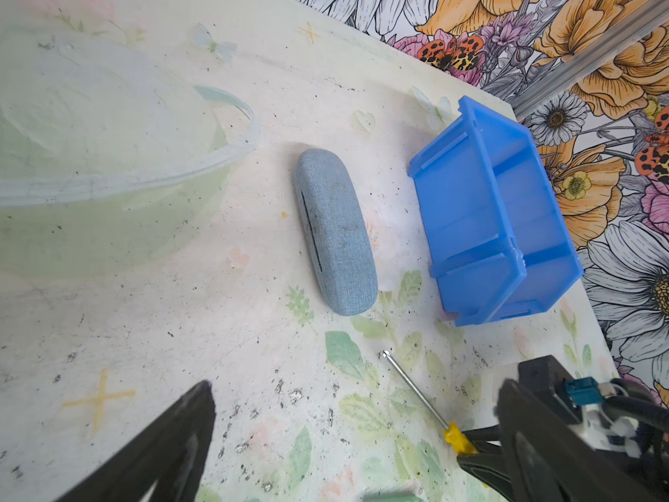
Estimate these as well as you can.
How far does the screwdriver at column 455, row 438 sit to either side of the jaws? right 93 mm
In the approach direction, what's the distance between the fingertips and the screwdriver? 101 mm
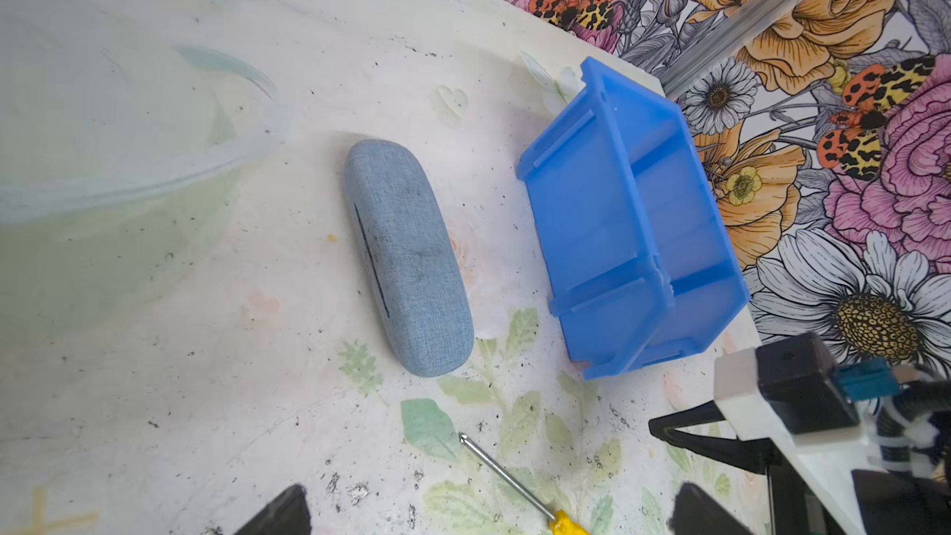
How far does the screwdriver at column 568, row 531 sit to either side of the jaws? right 56 mm
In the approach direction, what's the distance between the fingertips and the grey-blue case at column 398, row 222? 174 mm
